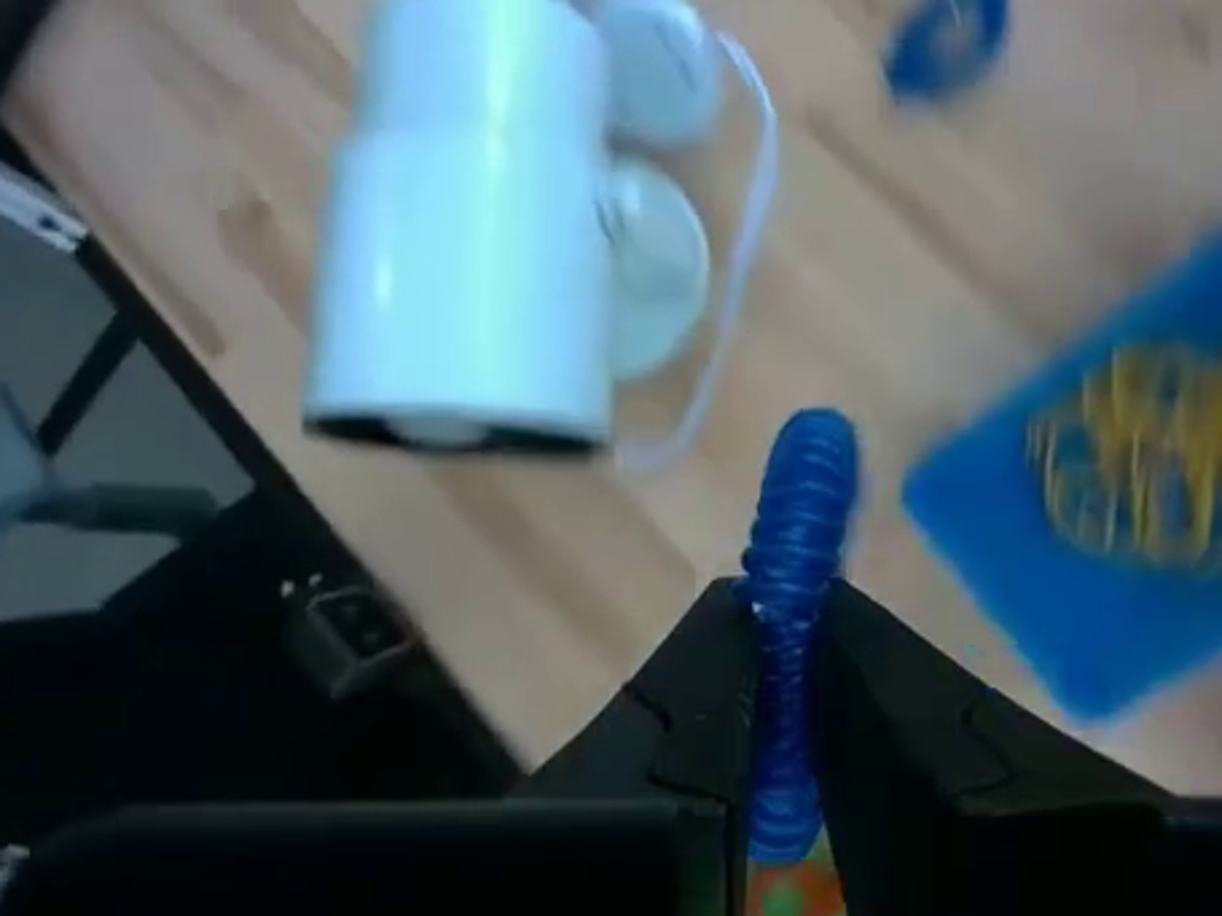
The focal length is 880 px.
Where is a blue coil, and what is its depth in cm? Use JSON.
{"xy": [790, 562], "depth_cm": 9.4}
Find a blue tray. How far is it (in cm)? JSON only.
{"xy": [1113, 627], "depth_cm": 36.3}
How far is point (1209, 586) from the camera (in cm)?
34.5
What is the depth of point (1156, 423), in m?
0.35
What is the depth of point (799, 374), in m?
0.40
